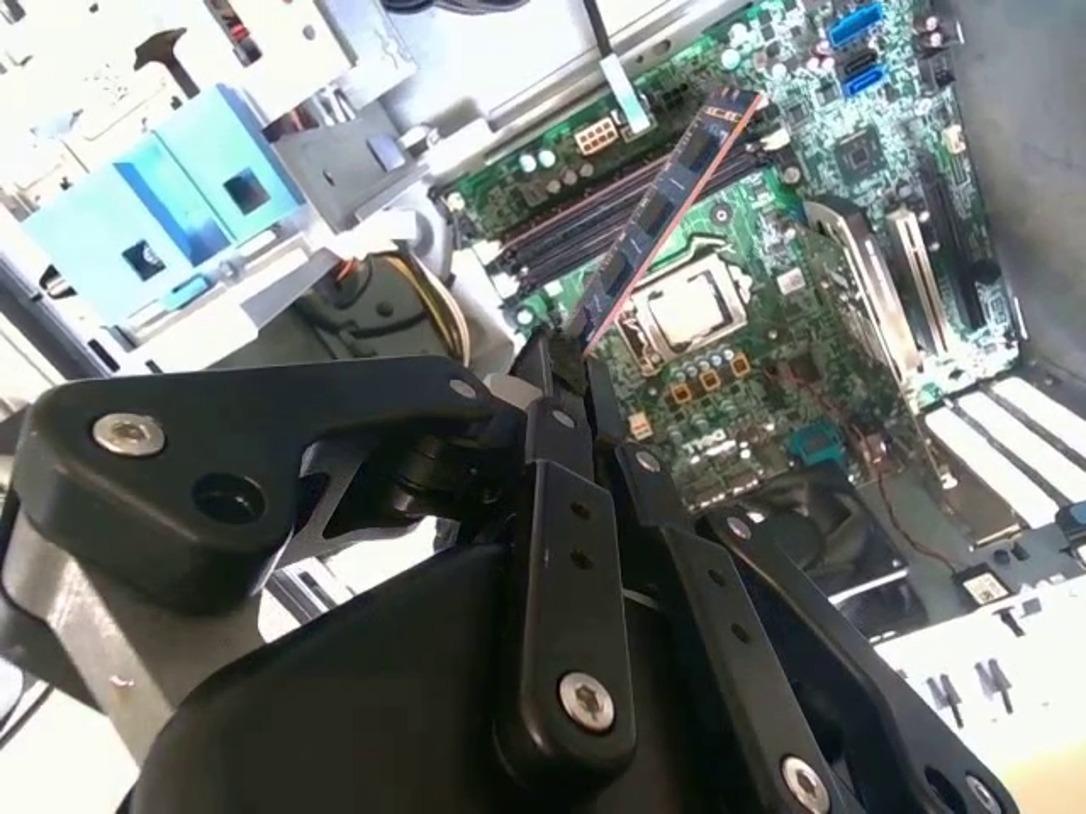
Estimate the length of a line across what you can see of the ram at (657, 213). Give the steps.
Physical size ≈ 6.7 cm
Opposite edges: (577, 332), (742, 90)
Size in pixels = sqrt((742 - 577)^2 + (332 - 90)^2) = 293 px
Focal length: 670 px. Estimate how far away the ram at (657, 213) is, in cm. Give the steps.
Distance from the camera = focal length * physical size / size in pixels = 670 * 6.7 / 293 = 15.3 cm
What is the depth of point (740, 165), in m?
0.334
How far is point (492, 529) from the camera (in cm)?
10.4
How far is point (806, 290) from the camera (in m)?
0.369
